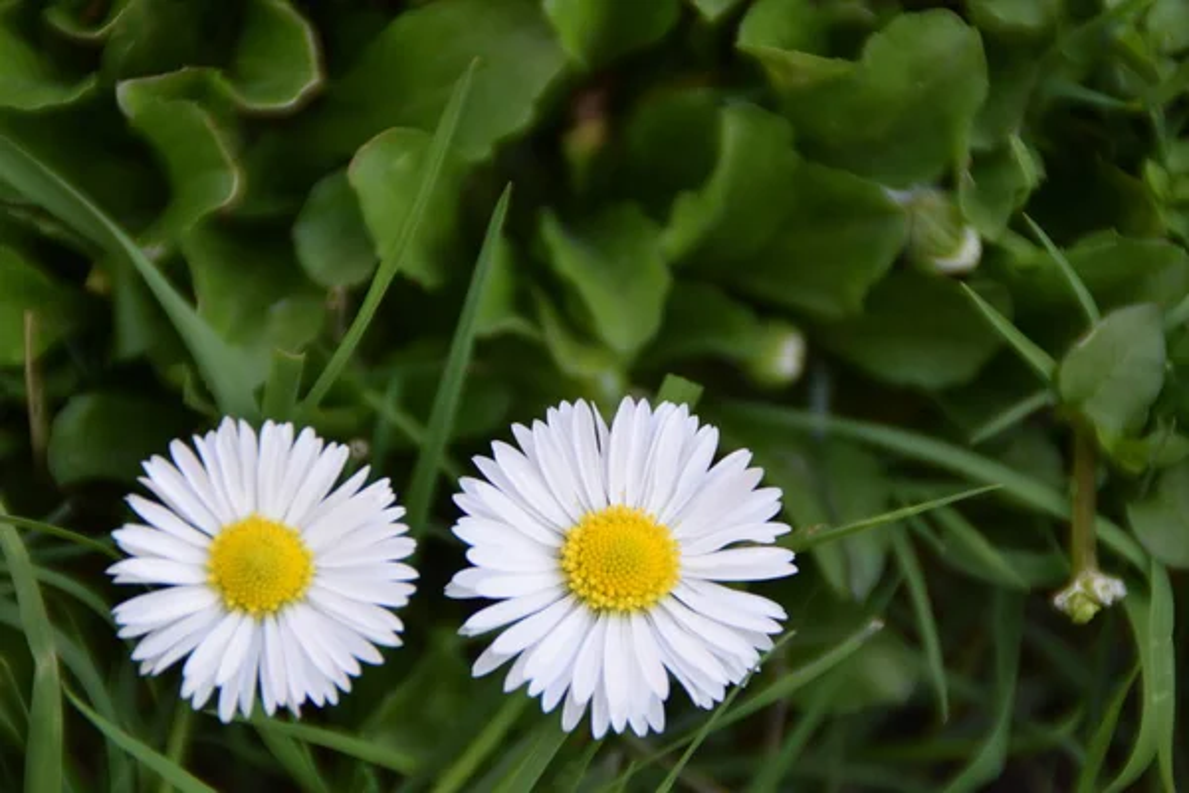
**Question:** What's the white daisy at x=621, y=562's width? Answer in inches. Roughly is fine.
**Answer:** To grasp the white daisy at x=621, y=562, the gripper must open about 1 in.

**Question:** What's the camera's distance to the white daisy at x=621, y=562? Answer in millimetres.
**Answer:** Relative to the camera, the white daisy at x=621, y=562 sits at a depth of 133 mm.

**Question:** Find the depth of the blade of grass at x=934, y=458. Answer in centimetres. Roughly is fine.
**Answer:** The camera is separated from the blade of grass at x=934, y=458 by 15 cm.

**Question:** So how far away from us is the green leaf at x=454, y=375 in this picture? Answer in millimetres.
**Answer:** From the viewpoint of this photo, the green leaf at x=454, y=375 is 140 mm away.

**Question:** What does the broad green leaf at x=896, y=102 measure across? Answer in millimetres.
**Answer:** The estimated width of the broad green leaf at x=896, y=102 is 15 mm.

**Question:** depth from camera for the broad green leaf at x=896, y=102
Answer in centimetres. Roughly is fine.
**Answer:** From the lens, the broad green leaf at x=896, y=102 is about 15 cm away.

